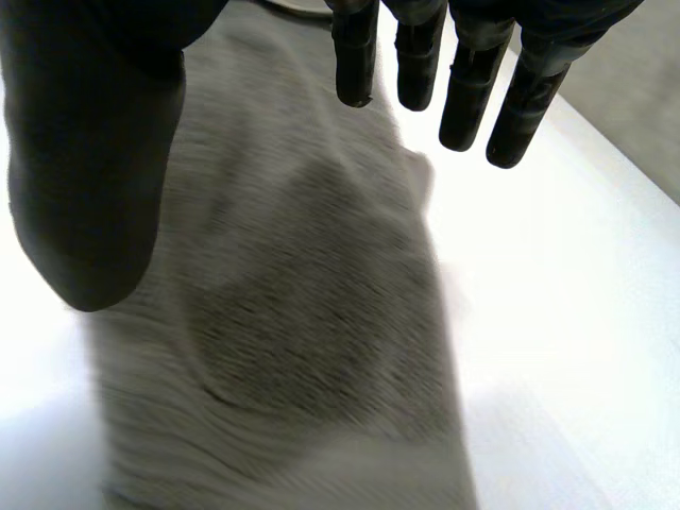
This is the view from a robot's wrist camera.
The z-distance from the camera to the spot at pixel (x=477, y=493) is 27.9 centimeters.
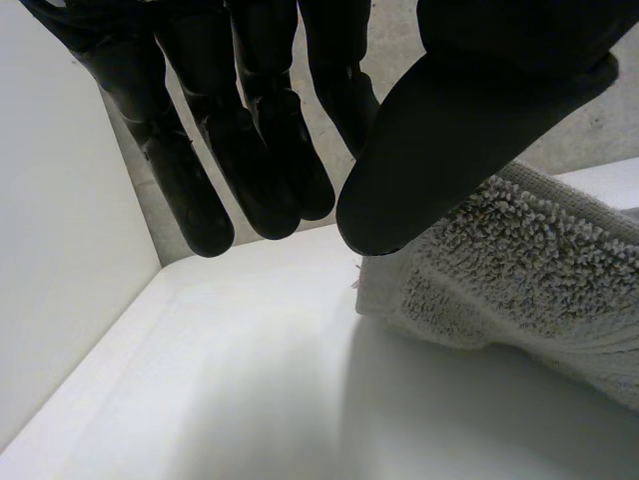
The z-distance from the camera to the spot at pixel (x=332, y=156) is 64.0 centimeters.
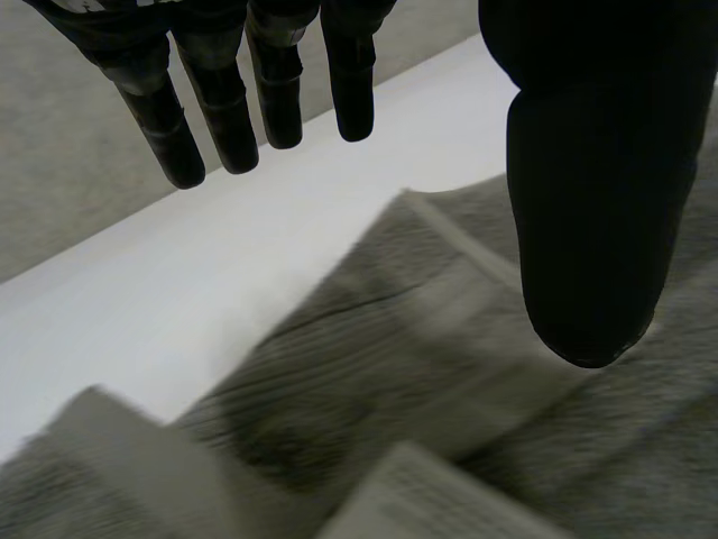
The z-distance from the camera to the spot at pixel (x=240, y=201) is 51.2 centimeters.
